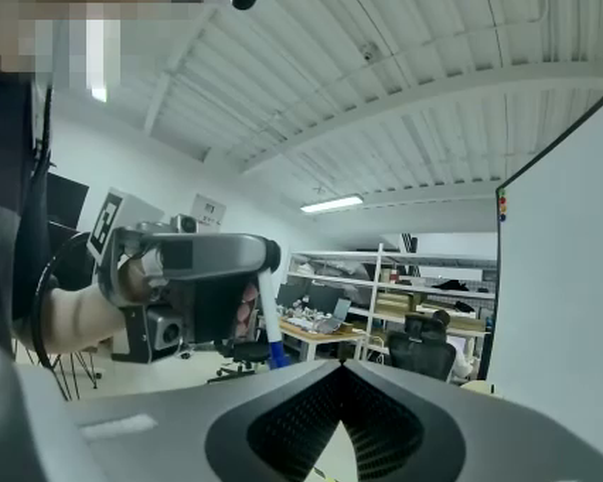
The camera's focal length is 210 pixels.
Say the depth of the surface at [408, 356]. -> 1.24 m
Please estimate how far the surface at [408, 356] lies from the surface at [242, 313]. -> 1.52 m
More than 1 m between the camera and the surface at [324, 308]? -> Yes
Report the depth value at the surface at [523, 266]. -> 0.44 m
What is the distance between the surface at [494, 177] and the surface at [523, 266], measured point to point? -> 2.35 m
